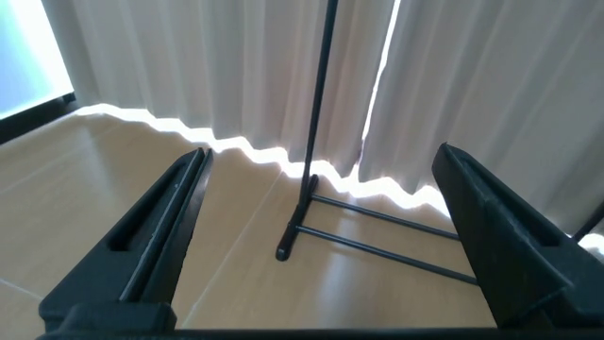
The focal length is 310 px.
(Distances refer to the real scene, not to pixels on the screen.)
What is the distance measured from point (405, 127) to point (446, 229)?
37.4 cm

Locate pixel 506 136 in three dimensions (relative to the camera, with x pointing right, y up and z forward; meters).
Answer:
(0.627, 0.096, 0.923)

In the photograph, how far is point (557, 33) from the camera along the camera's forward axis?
2.448ft

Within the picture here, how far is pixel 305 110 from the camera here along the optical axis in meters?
1.079

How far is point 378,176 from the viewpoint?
3.788 ft

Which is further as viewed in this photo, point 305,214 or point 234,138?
point 234,138

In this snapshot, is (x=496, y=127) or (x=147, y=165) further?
(x=147, y=165)

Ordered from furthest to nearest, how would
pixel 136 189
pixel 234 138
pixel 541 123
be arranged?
1. pixel 234 138
2. pixel 136 189
3. pixel 541 123

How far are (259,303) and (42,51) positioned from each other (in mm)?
1363

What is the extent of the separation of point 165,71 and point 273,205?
69.7 centimetres

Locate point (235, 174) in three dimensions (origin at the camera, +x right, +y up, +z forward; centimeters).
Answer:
(-24.0, -2.2, 115.4)

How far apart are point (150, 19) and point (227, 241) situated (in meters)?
0.843

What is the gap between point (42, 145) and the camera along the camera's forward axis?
3.901ft

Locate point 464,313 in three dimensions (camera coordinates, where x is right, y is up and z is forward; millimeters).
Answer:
(441, -387, 811)

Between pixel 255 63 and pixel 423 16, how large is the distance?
54.7 centimetres

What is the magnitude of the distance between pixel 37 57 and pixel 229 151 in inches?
34.71

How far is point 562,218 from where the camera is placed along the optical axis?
1010 millimetres

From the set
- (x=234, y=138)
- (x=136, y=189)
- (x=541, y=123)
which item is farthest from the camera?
(x=234, y=138)

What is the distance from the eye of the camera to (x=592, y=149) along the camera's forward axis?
86.6 centimetres

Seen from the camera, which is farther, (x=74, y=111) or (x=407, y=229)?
(x=74, y=111)

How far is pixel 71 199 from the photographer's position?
0.993 m

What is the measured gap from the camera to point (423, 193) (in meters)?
1.132

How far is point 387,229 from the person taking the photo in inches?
40.09
